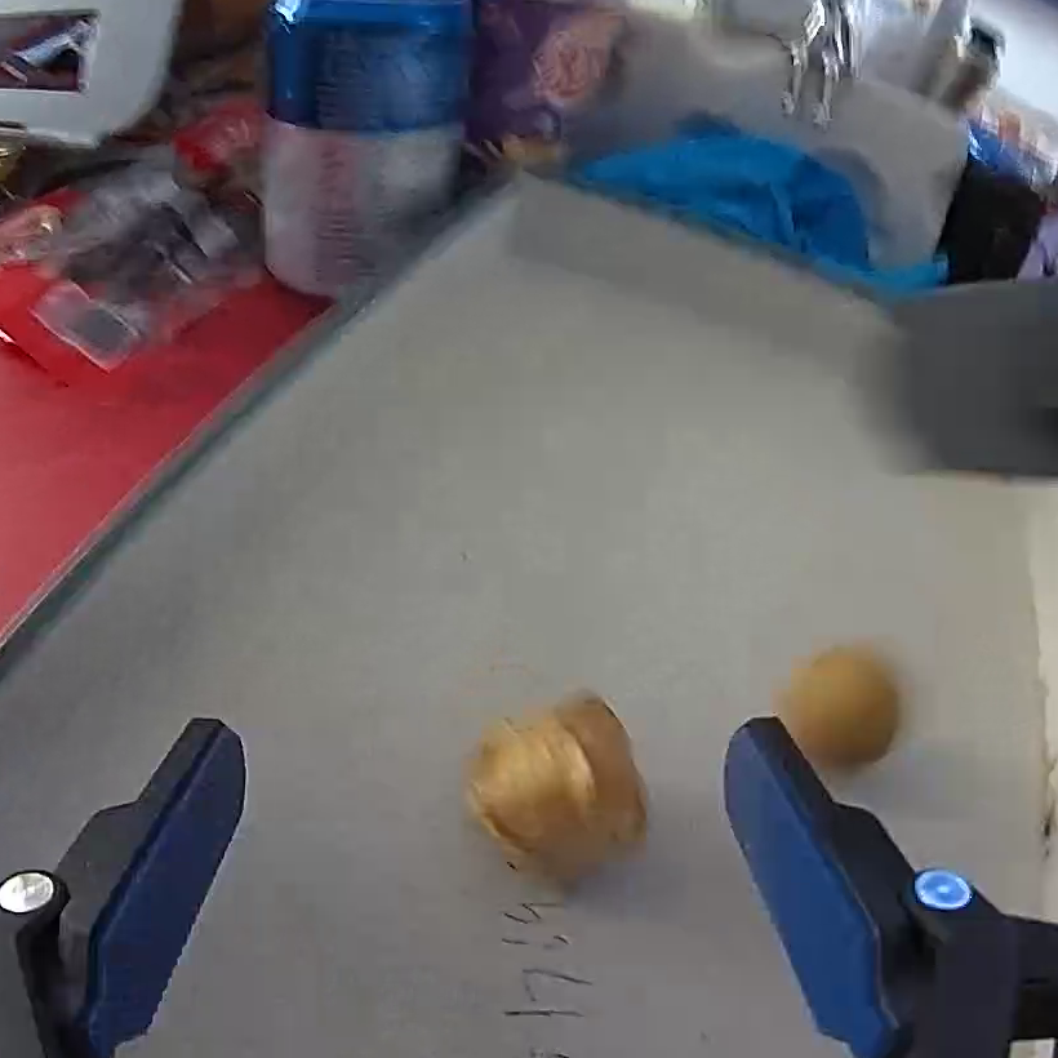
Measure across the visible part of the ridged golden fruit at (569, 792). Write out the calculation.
Real size ~ 2.6 cm
Opposite edges: (480, 823), (638, 769)
Apparent size = sqrt((638 - 480)**2 + (823 - 769)**2) = 167 px
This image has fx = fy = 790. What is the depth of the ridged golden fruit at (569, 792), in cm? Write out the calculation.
Depth = focal length * real size / apparent size = 790 * 2.6 / 167 = 12.3 cm
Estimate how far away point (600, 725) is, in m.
0.12
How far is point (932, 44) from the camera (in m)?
0.23
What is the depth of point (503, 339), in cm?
24.0
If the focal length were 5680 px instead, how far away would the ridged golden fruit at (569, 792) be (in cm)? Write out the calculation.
Depth = focal length * real size / apparent size = 5680 * 2.6 / 167 = 88.4 cm
